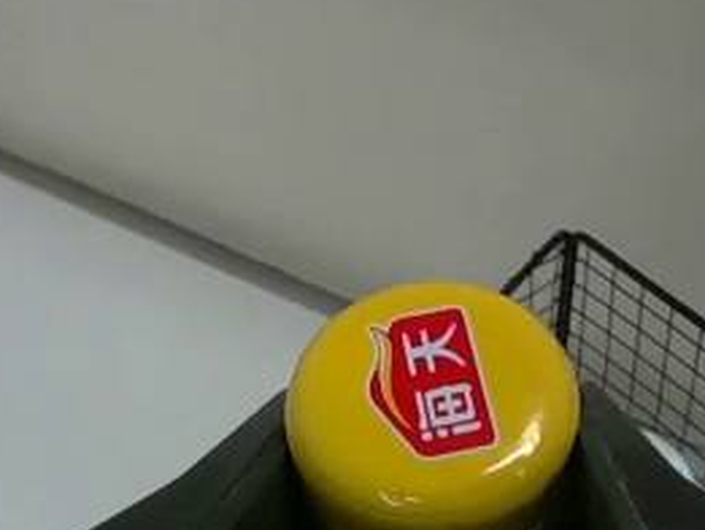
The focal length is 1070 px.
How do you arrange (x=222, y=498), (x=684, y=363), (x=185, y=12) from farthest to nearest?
(x=185, y=12) > (x=684, y=363) > (x=222, y=498)

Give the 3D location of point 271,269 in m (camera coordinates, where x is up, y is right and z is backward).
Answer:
(-0.003, -0.052, -0.727)

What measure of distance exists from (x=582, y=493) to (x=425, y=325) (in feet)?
0.084

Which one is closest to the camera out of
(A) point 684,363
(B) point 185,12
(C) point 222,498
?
(C) point 222,498

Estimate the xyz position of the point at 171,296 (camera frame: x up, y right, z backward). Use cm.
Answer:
(-2.0, -11.4, -70.4)

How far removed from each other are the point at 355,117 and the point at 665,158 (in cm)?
18.4

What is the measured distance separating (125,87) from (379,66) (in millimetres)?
210

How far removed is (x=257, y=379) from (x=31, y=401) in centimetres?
13.1

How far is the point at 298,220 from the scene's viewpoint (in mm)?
690

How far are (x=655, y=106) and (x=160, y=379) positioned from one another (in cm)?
33.4

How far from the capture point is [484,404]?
0.114m

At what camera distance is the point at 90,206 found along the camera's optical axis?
78.2 centimetres

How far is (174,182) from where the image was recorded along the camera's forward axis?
2.436 ft

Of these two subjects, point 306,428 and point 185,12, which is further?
point 185,12

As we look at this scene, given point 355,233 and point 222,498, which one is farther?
point 355,233

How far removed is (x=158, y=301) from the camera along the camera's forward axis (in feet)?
2.306

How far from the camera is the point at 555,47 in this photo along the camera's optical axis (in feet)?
1.643

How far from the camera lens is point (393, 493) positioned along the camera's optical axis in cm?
11.1

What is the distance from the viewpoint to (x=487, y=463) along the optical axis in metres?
0.111

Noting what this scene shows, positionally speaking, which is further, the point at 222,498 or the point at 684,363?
the point at 684,363

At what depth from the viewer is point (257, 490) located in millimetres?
106

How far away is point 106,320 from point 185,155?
0.387 ft

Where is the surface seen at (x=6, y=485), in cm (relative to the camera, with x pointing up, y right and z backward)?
(-12.0, -18.6, -60.3)
